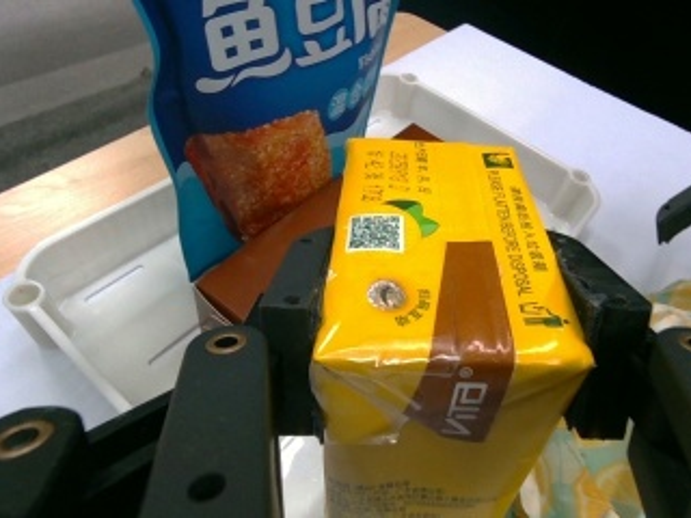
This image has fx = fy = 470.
What's the distance from my viewpoint to the blue snack pouch located at (x=251, y=98)?
(A) 0.41 m (B) 0.21 m
=> (B) 0.21 m
I need the actual distance from the point at (x=346, y=378) to the blue snack pouch located at (x=251, y=98), not the on-screen one.
(A) 0.24 m (B) 0.54 m (C) 0.16 m (D) 0.36 m
=> (C) 0.16 m
The point at (x=80, y=303) vs the point at (x=372, y=221), which is nearer the lens?
(A) the point at (x=80, y=303) (B) the point at (x=372, y=221)
=> (B) the point at (x=372, y=221)
